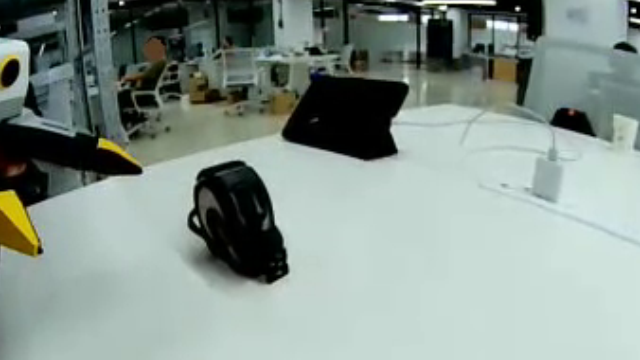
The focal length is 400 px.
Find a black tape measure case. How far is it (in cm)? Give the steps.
Location: (233, 209)
Edges: (214, 165), (249, 275)
Span in pixels = √((249 − 214)² + (275 − 165)²) = 115 px
True span ≈ 9.7 cm
Distance = focal length × true span / span in pixels = 400 × 9.7 / 115 = 33.7 cm
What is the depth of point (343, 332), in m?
0.266
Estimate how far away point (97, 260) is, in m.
0.373
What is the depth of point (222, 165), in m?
0.339
